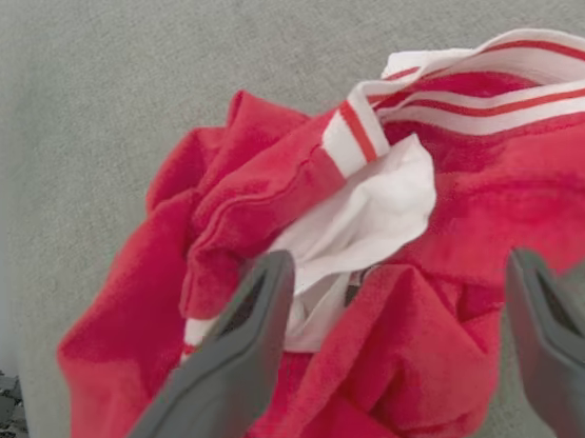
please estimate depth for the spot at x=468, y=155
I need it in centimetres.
16.0 centimetres or so.
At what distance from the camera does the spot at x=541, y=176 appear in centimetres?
14.6 centimetres or so.
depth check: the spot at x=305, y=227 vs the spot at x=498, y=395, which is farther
The spot at x=498, y=395 sits farther back.
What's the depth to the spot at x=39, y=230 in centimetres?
I'd estimate 29.9 centimetres.
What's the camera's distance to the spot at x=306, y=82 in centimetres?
26.1 centimetres from the camera.
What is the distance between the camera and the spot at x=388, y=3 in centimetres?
I'd say 27.0 centimetres.
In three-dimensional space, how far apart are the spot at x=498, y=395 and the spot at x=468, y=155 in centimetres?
About 8.5 centimetres, straight-line.
